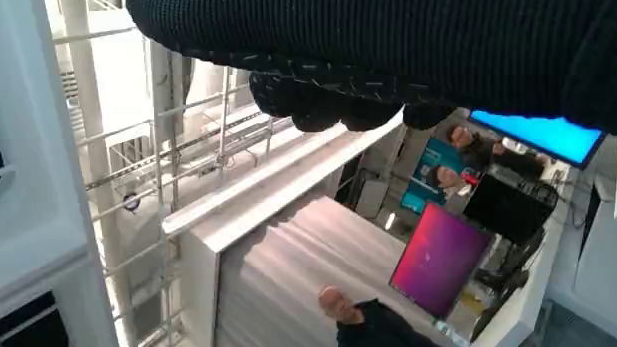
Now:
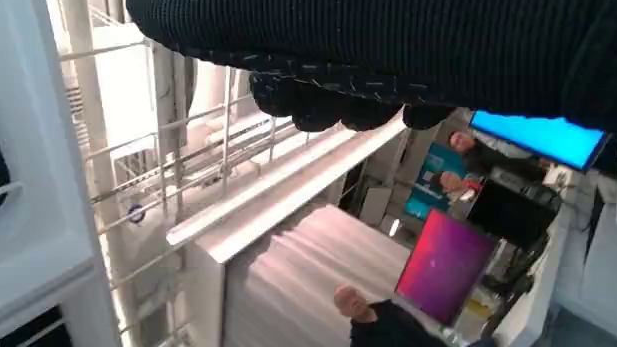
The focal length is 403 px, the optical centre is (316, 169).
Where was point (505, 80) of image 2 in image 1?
on the gripper
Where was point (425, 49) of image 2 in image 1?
on the gripper
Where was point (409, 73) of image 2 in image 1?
on the gripper
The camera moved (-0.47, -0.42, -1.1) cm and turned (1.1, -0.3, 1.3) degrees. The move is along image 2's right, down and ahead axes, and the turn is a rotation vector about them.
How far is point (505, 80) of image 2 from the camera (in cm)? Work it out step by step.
Match in image 1: it moves with the camera, so can't triangulate
Estimated depth: about 5.8 cm
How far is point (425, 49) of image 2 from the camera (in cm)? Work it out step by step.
Match in image 1: it moves with the camera, so can't triangulate
Estimated depth: about 6.2 cm
